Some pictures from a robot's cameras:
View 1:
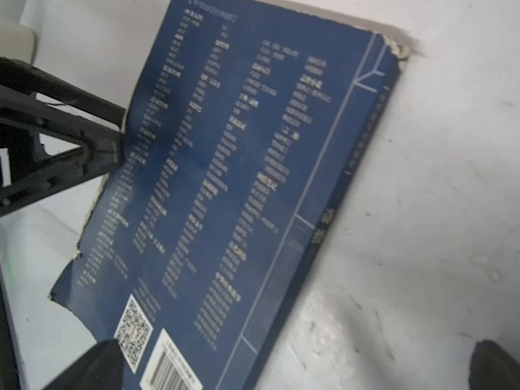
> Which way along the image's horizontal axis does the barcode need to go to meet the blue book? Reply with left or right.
Right
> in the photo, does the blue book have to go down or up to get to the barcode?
Down
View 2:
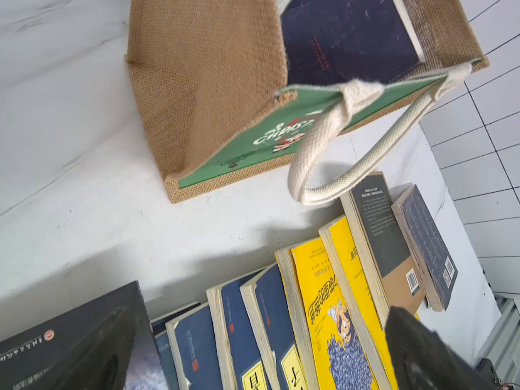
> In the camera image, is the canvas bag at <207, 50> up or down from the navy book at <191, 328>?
Up
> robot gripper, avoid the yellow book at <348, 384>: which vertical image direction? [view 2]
Up
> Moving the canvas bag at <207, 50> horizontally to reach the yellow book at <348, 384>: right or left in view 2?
Right
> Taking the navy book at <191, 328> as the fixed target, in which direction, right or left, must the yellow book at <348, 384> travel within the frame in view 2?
Left
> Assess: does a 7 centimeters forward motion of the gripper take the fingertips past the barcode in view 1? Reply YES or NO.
YES
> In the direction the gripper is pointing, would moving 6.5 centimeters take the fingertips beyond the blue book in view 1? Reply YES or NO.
NO
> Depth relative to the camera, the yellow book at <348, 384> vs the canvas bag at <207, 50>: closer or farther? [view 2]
Farther
